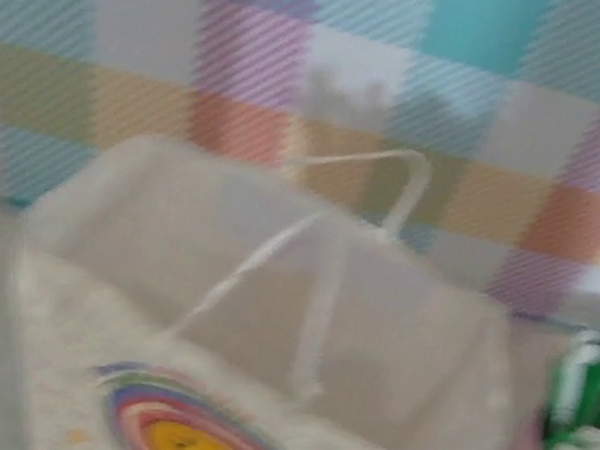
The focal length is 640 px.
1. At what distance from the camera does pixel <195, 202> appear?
Estimated at 34.5 cm.
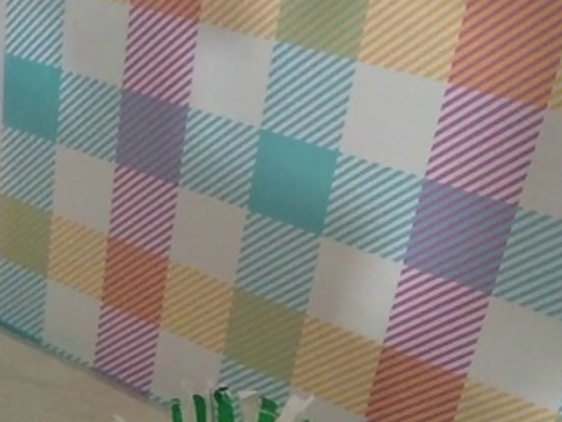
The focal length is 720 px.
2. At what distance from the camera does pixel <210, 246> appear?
Estimated at 78.0 cm.
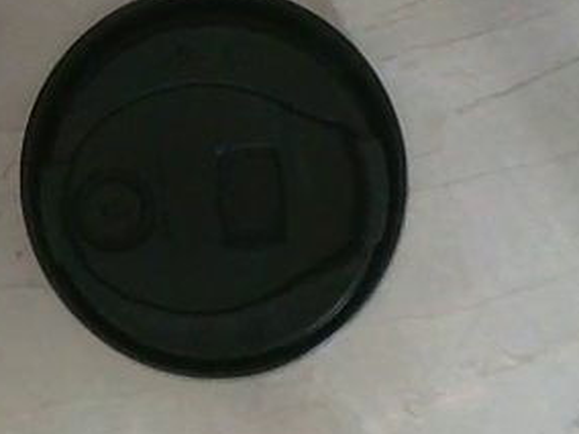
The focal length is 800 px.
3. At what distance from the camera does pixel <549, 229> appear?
Estimated at 19.9 cm.
